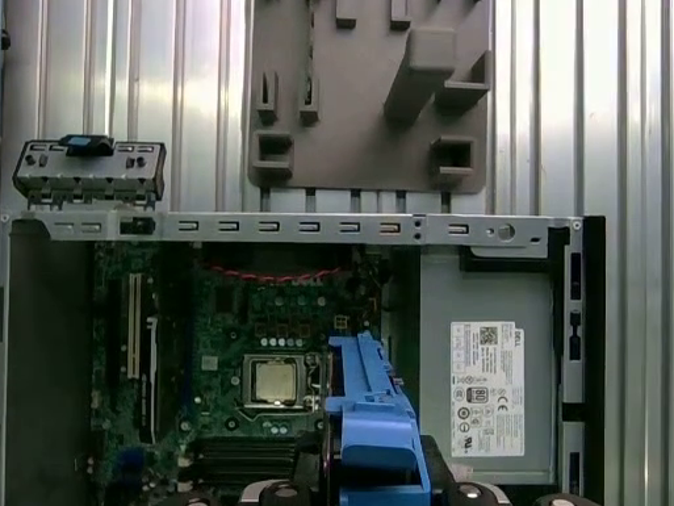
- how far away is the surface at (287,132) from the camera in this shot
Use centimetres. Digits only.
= 41.0
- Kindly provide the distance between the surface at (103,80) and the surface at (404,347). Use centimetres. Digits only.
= 34.6
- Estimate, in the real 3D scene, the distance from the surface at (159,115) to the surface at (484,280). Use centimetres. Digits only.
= 31.8
